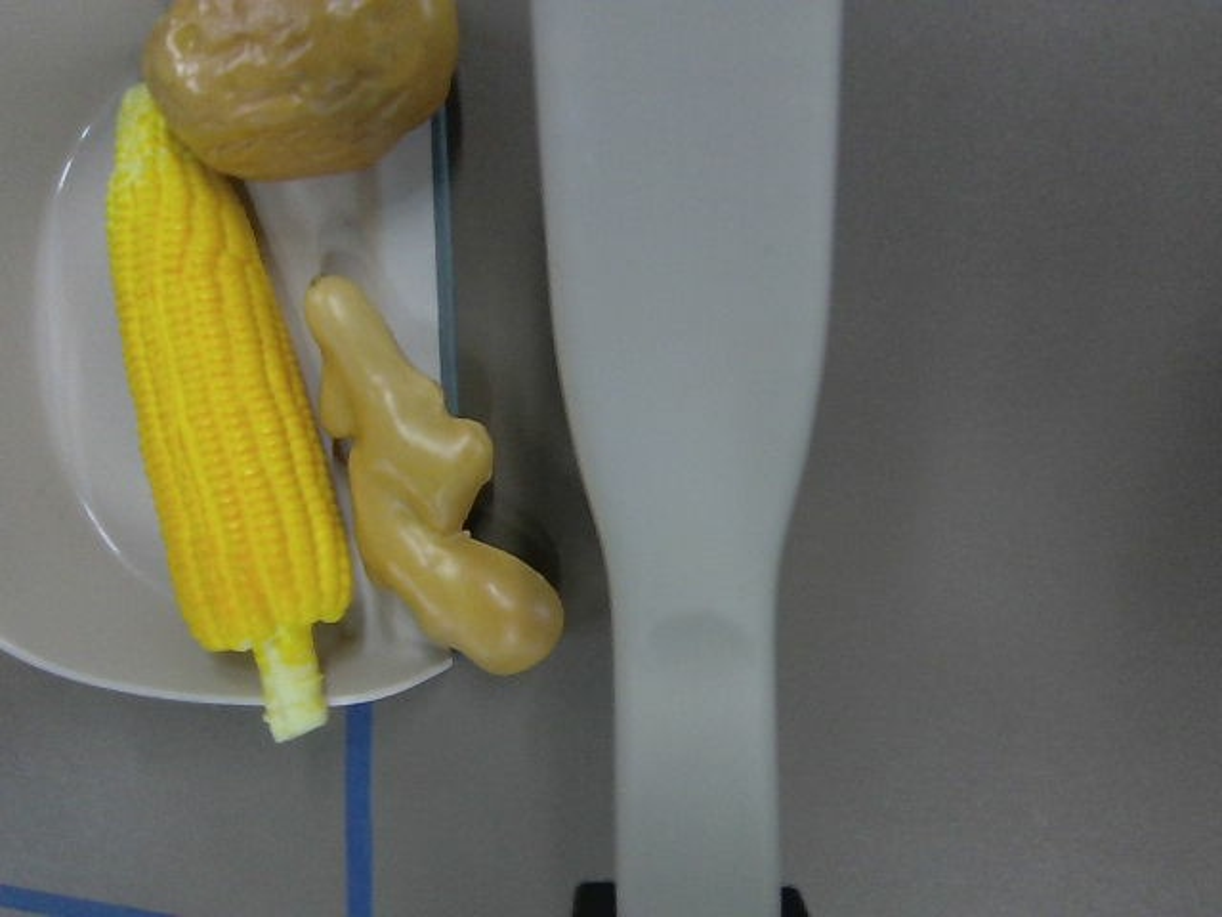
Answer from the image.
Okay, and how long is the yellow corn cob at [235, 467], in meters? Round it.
0.20 m.

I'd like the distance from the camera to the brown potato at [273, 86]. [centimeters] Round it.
24 cm.

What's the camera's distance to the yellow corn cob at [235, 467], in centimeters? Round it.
26 cm.

